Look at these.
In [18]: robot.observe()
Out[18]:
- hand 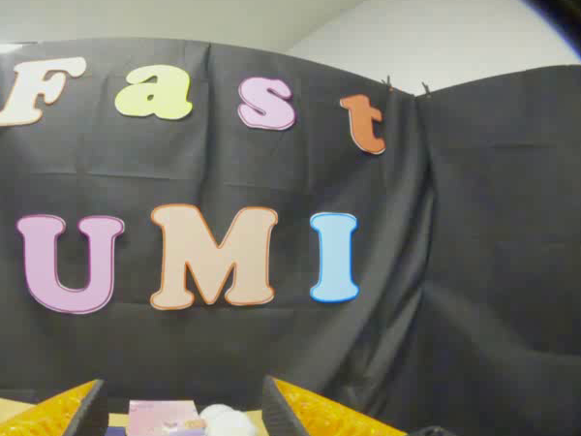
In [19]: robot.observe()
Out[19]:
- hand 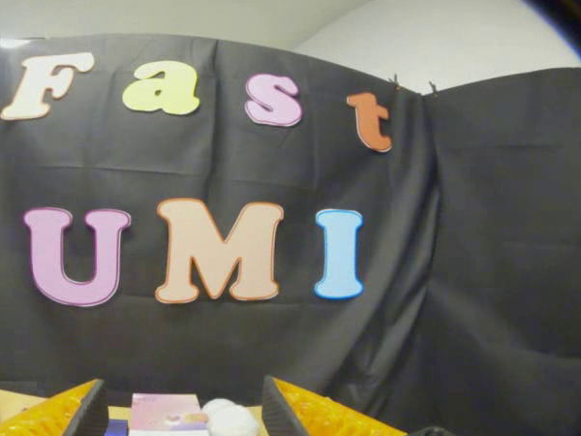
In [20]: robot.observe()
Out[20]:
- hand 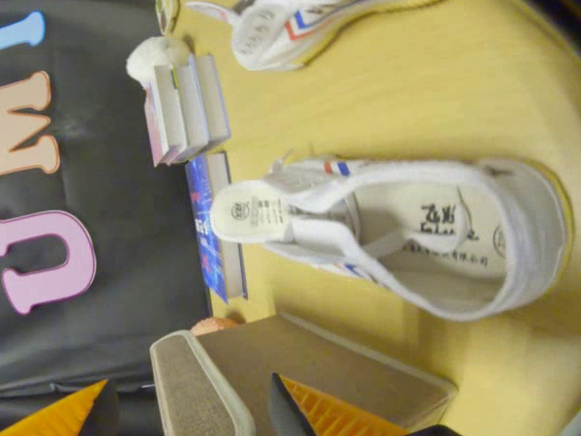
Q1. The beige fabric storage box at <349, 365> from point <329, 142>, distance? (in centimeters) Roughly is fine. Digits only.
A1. 21

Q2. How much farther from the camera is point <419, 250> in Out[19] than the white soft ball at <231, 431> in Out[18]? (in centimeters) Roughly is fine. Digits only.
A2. 62

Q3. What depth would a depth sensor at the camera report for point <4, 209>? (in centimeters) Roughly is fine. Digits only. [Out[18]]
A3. 63

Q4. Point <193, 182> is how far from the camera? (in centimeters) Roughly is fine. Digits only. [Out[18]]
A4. 88

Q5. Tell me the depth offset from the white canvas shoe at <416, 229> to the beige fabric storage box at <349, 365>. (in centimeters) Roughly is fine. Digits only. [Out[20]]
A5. 7

